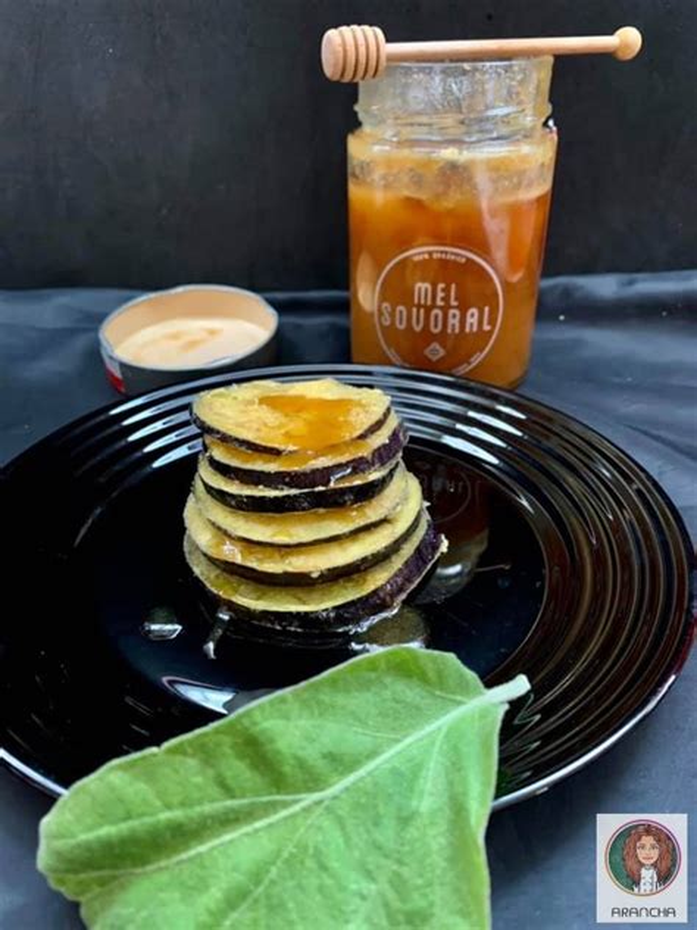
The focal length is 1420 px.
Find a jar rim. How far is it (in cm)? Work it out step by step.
Pixel: (458, 97)
Opposite edges: (356, 105), (549, 90)
Apparent size = sqrt((549 - 356)^2 + (105 - 90)^2) = 194 px
Real size: about 8.4 cm
Distance from the camera = focal length * real size / apparent size = 1420 * 8.4 / 194 = 61.5 cm
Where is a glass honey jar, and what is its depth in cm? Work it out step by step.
Pixel: (449, 214)
Opposite edges: (437, 370), (463, 64)
Apparent size = sqrt((463 - 437)^2 + (370 - 64)^2) = 307 px
Real size: about 13.7 cm
Distance from the camera = focal length * real size / apparent size = 1420 * 13.7 / 307 = 63.4 cm
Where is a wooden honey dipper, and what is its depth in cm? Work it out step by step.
Pixel: (378, 50)
Opposite edges: (322, 53), (640, 41)
Apparent size = sqrt((640 - 322)^2 + (53 - 41)^2) = 318 px
Real size: about 13.0 cm
Distance from the camera = focal length * real size / apparent size = 1420 * 13.0 / 318 = 58.1 cm
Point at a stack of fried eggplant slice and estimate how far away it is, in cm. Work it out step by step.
Pixel: (305, 509)
Opposite edges: (252, 383), (355, 630)
Apparent size = sqrt((355 - 252)^2 + (630 - 383)^2) = 268 px
Real size: about 10.1 cm
Distance from the camera = focal length * real size / apparent size = 1420 * 10.1 / 268 = 53.5 cm
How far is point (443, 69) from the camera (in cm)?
60.5
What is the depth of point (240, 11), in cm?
70.5
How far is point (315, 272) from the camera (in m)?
0.791
